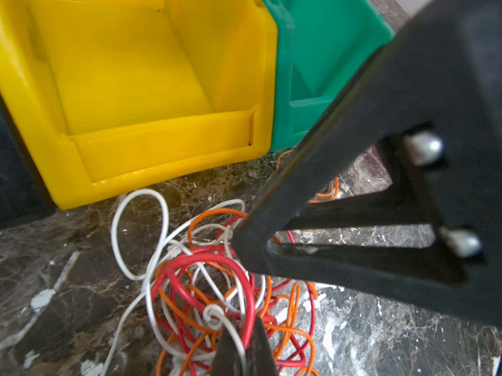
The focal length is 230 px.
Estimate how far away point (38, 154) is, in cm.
8.7
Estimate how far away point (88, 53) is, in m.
0.164
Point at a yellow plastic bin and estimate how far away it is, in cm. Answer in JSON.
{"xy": [134, 83], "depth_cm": 16.8}
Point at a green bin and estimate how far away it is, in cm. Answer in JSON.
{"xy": [331, 31], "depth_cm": 20.9}
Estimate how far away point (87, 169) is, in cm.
9.9
